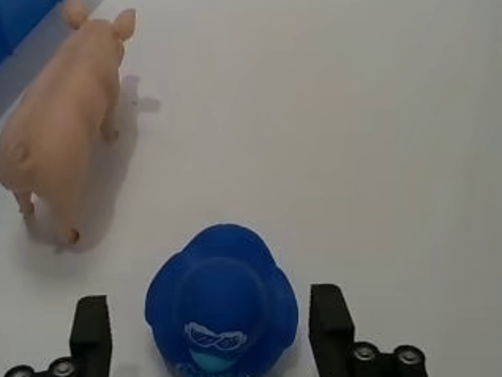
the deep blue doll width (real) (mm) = 43
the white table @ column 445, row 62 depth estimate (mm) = 299
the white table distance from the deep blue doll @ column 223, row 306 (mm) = 198
